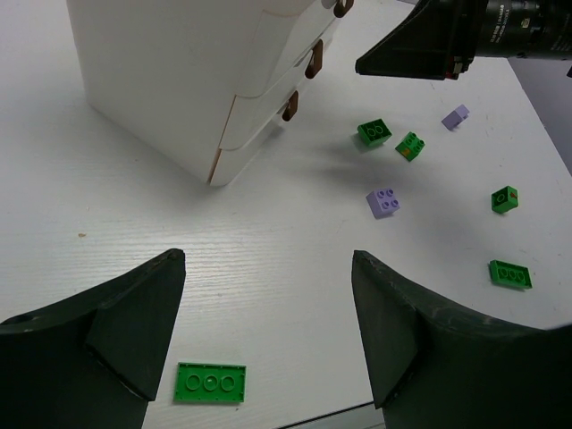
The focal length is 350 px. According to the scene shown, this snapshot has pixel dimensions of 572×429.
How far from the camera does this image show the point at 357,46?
0.62 m

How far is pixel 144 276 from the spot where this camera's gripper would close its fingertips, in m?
0.06

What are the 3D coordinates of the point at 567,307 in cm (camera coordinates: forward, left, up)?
(53.2, -44.2, -13.8)

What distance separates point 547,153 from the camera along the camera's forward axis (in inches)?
27.05

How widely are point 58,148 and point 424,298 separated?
1.321ft

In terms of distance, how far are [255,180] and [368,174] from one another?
0.566 feet

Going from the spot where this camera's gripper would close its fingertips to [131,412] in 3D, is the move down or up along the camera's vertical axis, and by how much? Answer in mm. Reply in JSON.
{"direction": "down", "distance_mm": 38}

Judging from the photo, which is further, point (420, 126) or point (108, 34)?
point (420, 126)

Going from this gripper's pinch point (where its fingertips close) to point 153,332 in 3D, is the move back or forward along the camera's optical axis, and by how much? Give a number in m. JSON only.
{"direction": "back", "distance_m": 0.035}

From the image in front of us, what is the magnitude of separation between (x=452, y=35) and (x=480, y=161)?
354 mm

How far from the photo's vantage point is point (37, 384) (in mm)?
61

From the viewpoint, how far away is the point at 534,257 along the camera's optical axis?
552 millimetres

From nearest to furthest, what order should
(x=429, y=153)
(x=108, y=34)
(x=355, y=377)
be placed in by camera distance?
(x=108, y=34) < (x=355, y=377) < (x=429, y=153)

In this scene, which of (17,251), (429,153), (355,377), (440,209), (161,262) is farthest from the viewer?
(429,153)

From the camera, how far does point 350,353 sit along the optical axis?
38.9cm

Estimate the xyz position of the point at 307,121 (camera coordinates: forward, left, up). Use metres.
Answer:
(0.504, -0.040, 0.138)

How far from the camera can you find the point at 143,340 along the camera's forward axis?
0.346 ft

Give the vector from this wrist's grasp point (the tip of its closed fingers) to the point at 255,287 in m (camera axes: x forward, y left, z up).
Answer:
(0.233, 0.021, -0.059)

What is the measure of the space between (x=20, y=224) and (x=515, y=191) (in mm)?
661

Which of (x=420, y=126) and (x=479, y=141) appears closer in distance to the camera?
(x=420, y=126)

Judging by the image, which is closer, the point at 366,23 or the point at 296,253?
the point at 296,253

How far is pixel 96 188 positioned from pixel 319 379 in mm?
308

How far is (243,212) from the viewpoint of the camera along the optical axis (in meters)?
0.41

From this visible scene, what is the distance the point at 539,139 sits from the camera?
2.291ft

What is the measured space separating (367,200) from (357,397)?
0.805 ft

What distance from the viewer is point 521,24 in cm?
30.5

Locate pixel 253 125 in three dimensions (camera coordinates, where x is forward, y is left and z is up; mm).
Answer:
(322, 24, 85)
